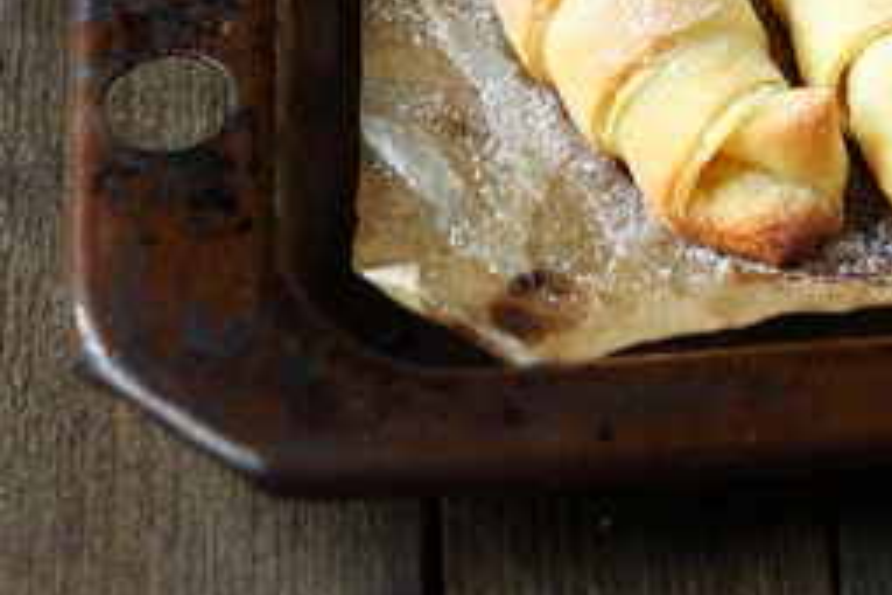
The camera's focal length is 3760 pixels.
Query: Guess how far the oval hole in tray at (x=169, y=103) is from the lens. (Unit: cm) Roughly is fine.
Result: Estimated at 62 cm.
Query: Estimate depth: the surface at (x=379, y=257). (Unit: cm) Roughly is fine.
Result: Estimated at 61 cm.
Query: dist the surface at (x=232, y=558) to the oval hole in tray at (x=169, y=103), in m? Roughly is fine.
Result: I'd say 0.08 m.
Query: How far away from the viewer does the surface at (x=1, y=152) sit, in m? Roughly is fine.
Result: I'd say 0.64 m.
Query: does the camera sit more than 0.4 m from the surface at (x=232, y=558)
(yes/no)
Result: Yes
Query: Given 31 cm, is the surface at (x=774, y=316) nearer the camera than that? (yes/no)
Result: No
